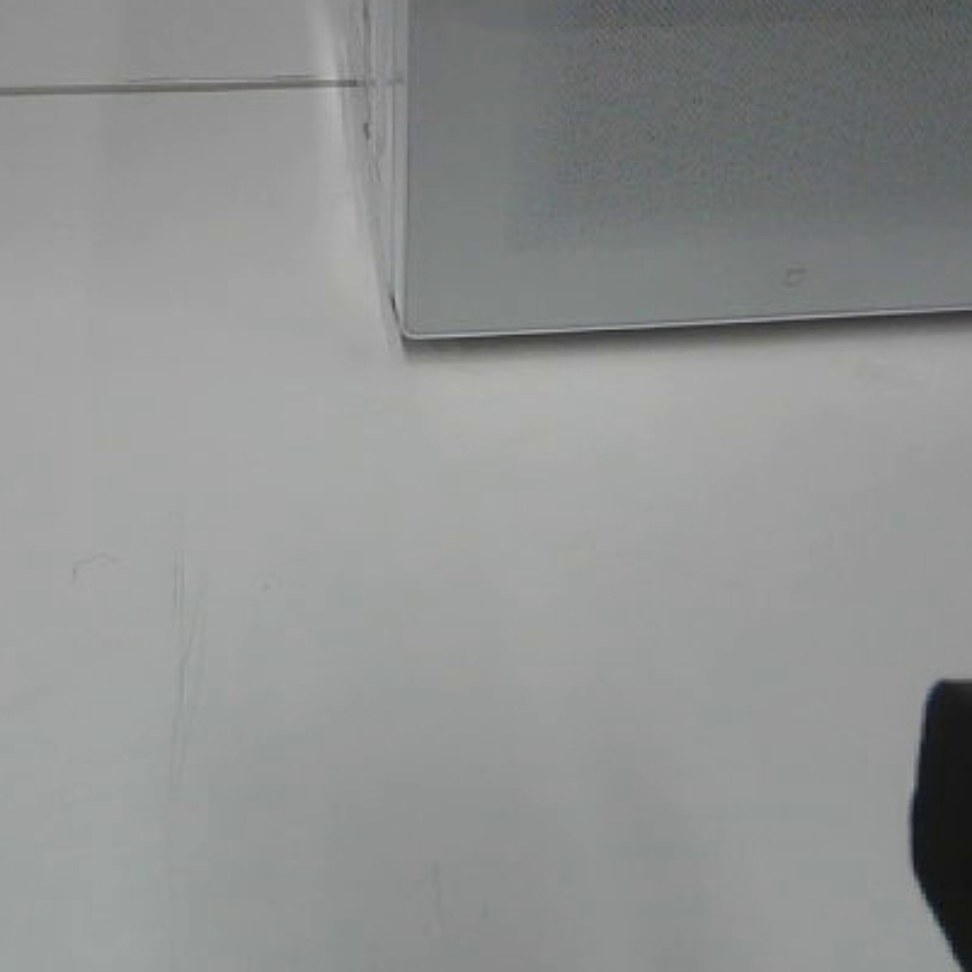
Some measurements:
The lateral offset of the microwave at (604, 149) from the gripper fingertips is 72 millimeters right.
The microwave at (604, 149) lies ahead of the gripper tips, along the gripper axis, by 391 millimeters.
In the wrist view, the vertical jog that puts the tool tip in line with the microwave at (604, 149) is 33 millimeters up.
